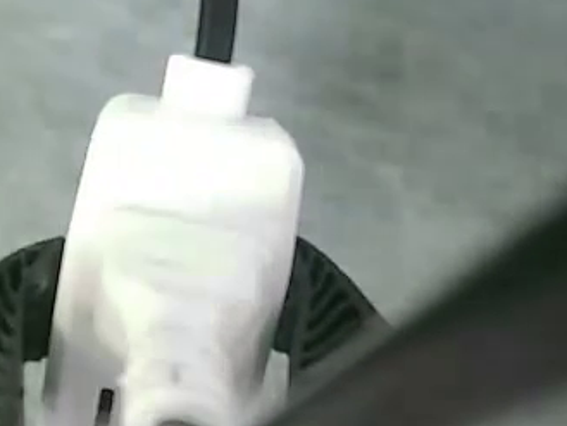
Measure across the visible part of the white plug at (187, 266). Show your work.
Physical span ≈ 3.3 cm
Edge pixels: (67, 245), (287, 285)
Span in the image = √((287 − 67)² + (285 − 245)²) = 224 px
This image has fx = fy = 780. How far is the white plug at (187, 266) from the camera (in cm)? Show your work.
Distance = focal length × physical span / span in the image = 780 × 3.3 / 224 = 11.5 cm
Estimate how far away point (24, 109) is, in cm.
20.7
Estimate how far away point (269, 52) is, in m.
0.205
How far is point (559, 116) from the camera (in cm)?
20.5
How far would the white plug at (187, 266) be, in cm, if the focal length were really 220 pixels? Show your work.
Distance = focal length × physical span / span in the image = 220 × 3.3 / 224 = 3.2 cm
